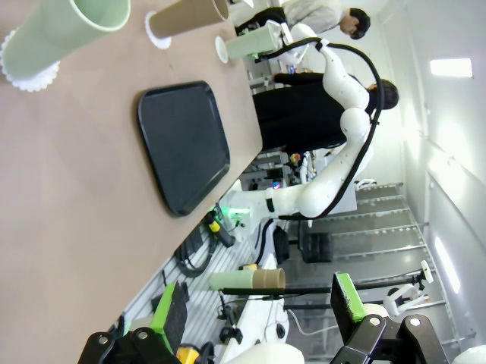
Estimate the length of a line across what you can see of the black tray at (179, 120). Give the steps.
Physical size ≈ 26.5 cm
Edge pixels: (169, 86), (201, 200)
Apparent size = √((201 − 169)² + (200 − 86)²) = 118 px
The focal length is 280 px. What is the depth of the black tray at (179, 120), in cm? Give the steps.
Depth = focal length × physical size / apparent size = 280 × 26.5 / 118 = 62.9 cm
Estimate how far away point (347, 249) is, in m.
3.961
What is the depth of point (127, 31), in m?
0.441
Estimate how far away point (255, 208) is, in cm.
107.1
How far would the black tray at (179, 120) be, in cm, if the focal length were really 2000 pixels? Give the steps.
Depth = focal length × physical size / apparent size = 2000 × 26.5 / 118 = 449.2 cm
